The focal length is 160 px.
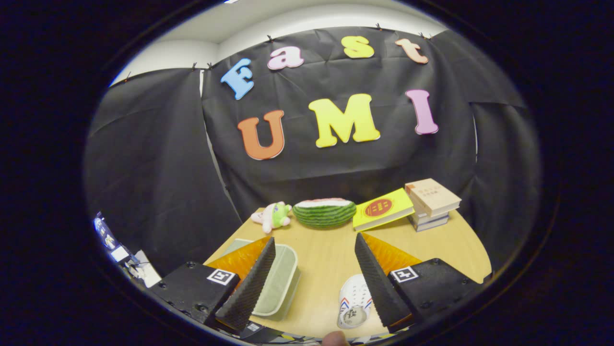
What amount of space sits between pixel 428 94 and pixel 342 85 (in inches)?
21.72

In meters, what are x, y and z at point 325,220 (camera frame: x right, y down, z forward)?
(0.060, 0.205, 0.663)

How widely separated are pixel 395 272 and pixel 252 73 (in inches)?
50.89

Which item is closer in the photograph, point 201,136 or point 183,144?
point 183,144

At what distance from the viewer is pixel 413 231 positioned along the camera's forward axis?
53.2cm

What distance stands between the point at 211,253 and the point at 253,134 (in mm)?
1044

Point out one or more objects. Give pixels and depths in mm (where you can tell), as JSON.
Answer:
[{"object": "storage box", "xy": [280, 283]}, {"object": "plush toy", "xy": [272, 216], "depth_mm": 742}, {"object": "yellow book", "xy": [383, 210], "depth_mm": 622}]

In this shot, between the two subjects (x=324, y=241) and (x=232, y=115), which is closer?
(x=324, y=241)

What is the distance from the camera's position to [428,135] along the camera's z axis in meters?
0.714

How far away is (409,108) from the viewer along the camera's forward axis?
692mm

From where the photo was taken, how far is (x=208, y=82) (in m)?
0.876

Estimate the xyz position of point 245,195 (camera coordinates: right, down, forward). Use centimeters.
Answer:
(-50.2, 14.5, 112.3)

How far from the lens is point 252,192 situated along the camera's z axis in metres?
1.099

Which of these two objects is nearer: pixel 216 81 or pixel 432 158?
pixel 432 158

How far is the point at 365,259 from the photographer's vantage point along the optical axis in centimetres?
11.0

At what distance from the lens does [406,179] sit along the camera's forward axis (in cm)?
82.9

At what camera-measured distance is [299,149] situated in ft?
3.024

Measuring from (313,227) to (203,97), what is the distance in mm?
1397
